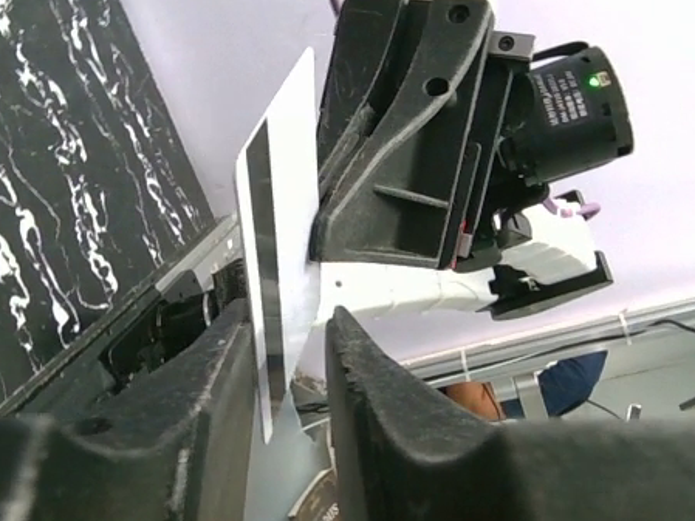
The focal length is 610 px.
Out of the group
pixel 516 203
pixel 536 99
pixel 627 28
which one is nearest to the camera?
pixel 536 99

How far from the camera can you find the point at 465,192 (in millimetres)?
227

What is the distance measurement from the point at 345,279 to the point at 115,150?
26.9 centimetres

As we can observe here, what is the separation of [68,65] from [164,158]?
0.542ft

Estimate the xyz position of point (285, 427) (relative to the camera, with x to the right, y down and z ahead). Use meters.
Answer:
(-0.084, 0.222, 0.813)

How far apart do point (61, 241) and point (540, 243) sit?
1.233ft

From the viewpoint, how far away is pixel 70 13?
583 millimetres

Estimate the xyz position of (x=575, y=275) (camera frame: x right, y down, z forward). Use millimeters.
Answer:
(201, 13, 556)

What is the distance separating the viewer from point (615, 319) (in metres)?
0.818

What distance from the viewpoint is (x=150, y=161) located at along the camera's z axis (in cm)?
66.2

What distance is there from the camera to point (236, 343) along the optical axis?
111 millimetres

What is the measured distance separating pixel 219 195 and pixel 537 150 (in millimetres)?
591

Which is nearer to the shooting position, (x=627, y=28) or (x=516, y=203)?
(x=516, y=203)

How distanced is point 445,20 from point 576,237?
0.350 metres

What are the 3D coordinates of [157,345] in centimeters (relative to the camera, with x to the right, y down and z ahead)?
(-17.7, 7.9, 55.4)

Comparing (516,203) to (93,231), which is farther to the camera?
(93,231)

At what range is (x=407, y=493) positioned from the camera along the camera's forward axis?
0.044m

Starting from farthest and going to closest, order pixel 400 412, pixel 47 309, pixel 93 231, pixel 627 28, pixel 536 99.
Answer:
pixel 627 28 > pixel 93 231 > pixel 47 309 > pixel 536 99 > pixel 400 412

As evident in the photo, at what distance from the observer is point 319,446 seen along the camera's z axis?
91.3 cm

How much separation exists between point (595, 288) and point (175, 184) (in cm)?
46.4

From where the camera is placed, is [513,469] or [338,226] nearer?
[513,469]

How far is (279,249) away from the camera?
13.1cm

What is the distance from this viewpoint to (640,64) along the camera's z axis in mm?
715
